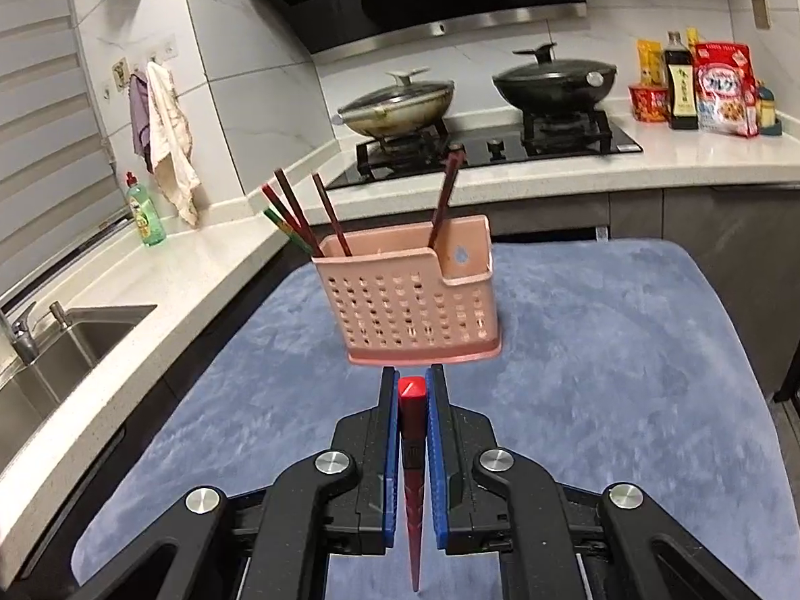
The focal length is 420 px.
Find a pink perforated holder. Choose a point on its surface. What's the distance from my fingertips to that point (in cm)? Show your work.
Where the fingertips would meet: at (415, 393), depth ≈ 12.9 cm
Pink perforated holder: at (407, 303), depth ≈ 43.9 cm
Forward = object depth - fingertip depth = 43.9 - 12.9 = 31.0 cm
Right of the fingertips ≈ -0.6 cm
Down from the fingertips ≈ -1.0 cm
Total distance = √(forward² + right² + down²) = √(31.0² + (-0.6)² + (-1.0)²) = 31.0 cm
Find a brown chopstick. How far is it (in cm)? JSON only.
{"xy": [283, 181], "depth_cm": 39.5}
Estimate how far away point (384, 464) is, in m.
0.081
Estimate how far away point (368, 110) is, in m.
0.953
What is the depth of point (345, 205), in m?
0.896
